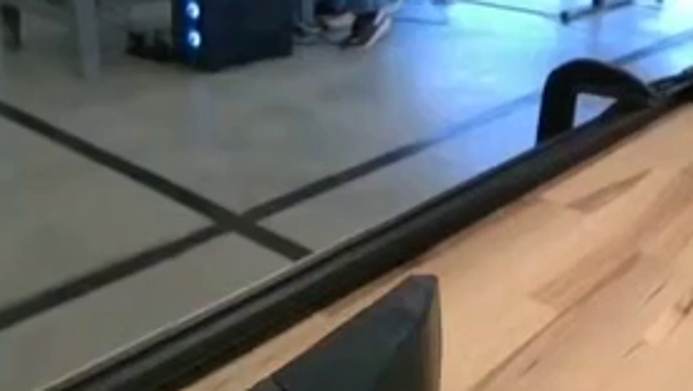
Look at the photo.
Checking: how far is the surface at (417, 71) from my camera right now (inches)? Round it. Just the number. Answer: 149
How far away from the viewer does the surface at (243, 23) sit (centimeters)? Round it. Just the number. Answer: 376
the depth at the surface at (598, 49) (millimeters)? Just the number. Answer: 4026
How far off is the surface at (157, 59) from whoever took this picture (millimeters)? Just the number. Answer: 3863
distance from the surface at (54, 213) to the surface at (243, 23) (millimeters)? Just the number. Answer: 1537
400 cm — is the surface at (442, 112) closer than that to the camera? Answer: Yes.
